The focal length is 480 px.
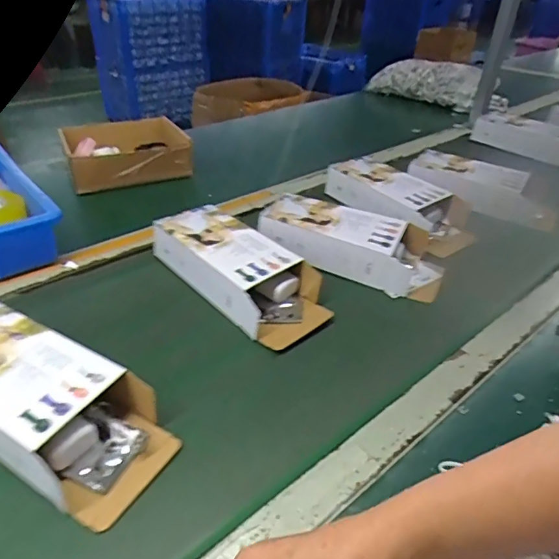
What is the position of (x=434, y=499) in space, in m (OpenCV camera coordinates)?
(0.086, 0.122, 0.266)

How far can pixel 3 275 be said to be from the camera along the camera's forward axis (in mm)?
591

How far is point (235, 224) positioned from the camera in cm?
65.8

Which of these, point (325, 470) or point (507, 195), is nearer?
point (325, 470)

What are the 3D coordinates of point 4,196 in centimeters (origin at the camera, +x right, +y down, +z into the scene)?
(-40.0, -12.1, 70.0)

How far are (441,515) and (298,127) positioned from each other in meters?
1.502

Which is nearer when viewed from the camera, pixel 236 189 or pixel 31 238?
pixel 31 238

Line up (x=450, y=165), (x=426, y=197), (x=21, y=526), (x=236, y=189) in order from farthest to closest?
(x=236, y=189) → (x=450, y=165) → (x=426, y=197) → (x=21, y=526)

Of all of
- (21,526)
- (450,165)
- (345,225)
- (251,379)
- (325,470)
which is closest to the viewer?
(325,470)

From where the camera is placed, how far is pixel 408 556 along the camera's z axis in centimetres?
25.4

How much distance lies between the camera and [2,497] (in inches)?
18.09

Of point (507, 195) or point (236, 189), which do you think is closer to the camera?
point (507, 195)

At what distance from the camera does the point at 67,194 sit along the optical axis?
921 mm

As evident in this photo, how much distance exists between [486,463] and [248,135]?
5.314ft

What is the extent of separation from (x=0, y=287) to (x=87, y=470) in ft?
1.002

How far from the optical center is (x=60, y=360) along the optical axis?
1.440 ft

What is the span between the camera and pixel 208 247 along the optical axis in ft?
1.990

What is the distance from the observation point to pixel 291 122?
5.306ft

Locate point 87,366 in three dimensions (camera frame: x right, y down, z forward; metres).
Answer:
(-0.174, 0.078, 0.434)

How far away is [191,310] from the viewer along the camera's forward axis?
1.982 ft

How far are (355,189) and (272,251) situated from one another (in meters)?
0.257

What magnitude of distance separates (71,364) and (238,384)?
212mm

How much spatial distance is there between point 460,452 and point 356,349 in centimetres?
16.7
